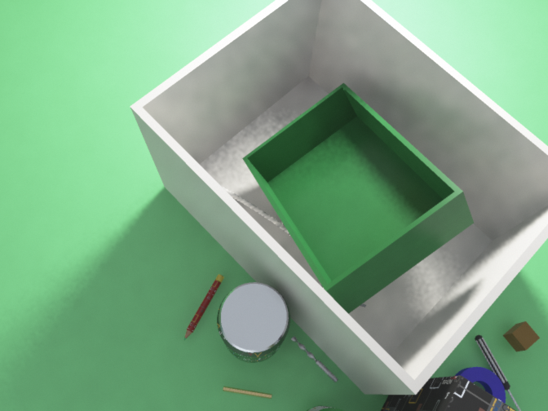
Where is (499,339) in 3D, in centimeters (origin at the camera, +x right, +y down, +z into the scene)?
(31.1, 18.5, 68.5)

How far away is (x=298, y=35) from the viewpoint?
0.68 meters

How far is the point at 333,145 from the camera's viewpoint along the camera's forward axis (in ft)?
2.36

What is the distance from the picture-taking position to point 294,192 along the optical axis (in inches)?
27.75

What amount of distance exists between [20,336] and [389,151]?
0.54 meters

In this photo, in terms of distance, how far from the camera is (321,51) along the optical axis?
74.0 cm

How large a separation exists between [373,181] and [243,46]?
23.2 cm

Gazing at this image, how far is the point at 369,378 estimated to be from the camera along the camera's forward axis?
558mm

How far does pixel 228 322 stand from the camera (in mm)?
542

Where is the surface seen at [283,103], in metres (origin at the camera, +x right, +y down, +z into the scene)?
(0.015, -0.160, 0.797)

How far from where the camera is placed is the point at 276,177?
29.07 inches

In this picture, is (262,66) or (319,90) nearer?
(262,66)

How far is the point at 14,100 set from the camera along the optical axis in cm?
78.3

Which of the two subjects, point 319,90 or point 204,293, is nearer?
point 204,293

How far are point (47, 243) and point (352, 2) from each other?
1.686ft

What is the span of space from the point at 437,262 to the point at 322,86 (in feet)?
1.07

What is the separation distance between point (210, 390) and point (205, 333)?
0.232 feet

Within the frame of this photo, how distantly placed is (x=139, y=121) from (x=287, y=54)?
252mm

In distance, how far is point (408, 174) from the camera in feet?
2.06

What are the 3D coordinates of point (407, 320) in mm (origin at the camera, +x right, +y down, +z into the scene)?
(183, 157, 686)
